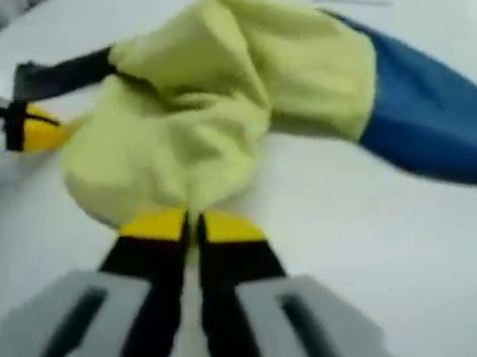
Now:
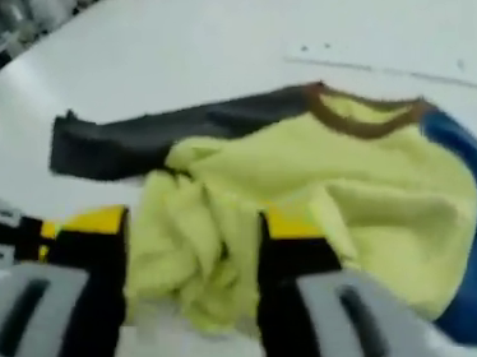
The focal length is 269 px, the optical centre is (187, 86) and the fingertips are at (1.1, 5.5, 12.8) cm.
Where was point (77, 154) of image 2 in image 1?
[36, 87]
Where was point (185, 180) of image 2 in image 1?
[124, 68]
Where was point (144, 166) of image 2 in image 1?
[92, 71]
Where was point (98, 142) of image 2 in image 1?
[55, 69]
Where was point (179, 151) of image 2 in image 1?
[117, 48]
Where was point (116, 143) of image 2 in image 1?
[70, 63]
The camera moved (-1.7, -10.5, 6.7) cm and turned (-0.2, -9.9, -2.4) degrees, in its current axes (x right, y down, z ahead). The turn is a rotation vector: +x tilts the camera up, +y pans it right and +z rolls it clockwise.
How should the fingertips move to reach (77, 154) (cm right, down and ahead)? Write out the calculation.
Match in image 1: (36, 87)
Lens distortion: too large to triangulate
Depth by eye ≈ 33.4 cm
Right of the camera ≈ -14.9 cm
Down from the camera ≈ 9.3 cm
From the fingertips = (right, down, depth) − fingertips = (-14.9, 9.3, 33.4) − (1.1, 5.5, 12.8) = (-16.0, 3.8, 20.6) cm
Between the fingers? no
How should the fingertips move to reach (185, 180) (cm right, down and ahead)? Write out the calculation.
Match in image 1: (124, 68)
Lens distortion: small
Corrected for the turn = (124, 68) rotated by (0.2, 9.9, 2.4) degrees = (172, 66)
Parallax in y = 66 − 180 = -114 px
Pixels from centre = 66 − 86 = -20 px
Depth = (focal length × move down − pixels from centre × move ahead) ÷ parallax = (269 × (-10.5) − (-20) × 6.7) ÷ (-114) = (-2824.5 − (-134)) ÷ (-114) = -2690.5 ÷ (-114) = 23.6 cm
Right of the camera ≈ -0.2 cm
Down from the camera ≈ 8.7 cm
From the fingertips = (right, down, depth) − fingertips = (-0.2, 8.7, 23.6) − (1.1, 5.5, 12.8) = (-1.3, 3.2, 10.8) cm
Between the fingers? no
